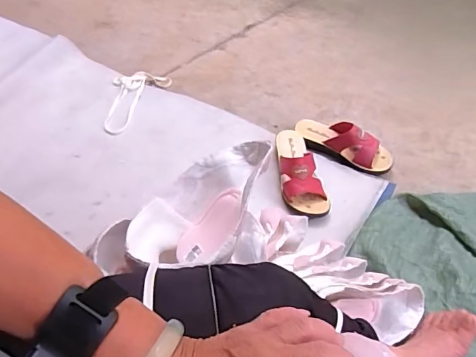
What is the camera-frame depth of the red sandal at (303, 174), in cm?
94.4
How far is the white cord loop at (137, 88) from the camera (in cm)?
113.6
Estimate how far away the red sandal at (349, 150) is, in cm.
100.3
